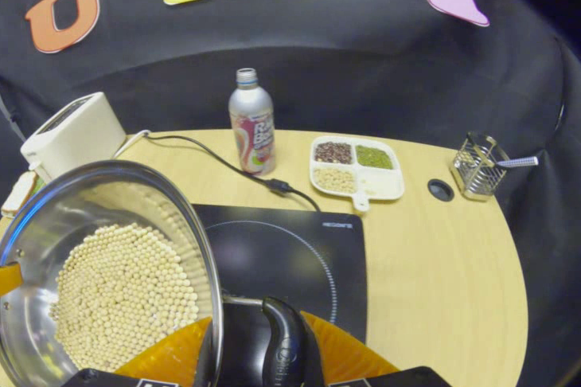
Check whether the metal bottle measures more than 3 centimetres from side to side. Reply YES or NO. YES.
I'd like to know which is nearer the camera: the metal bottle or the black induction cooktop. The black induction cooktop.
